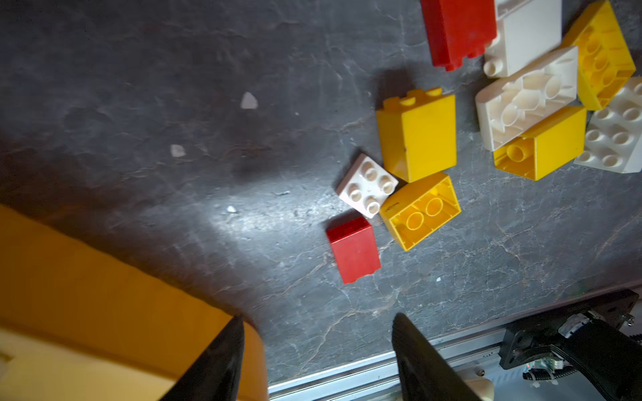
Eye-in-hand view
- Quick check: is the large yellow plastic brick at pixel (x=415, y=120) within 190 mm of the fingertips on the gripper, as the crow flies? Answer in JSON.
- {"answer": true}
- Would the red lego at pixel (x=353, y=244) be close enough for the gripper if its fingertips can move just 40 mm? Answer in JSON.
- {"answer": false}
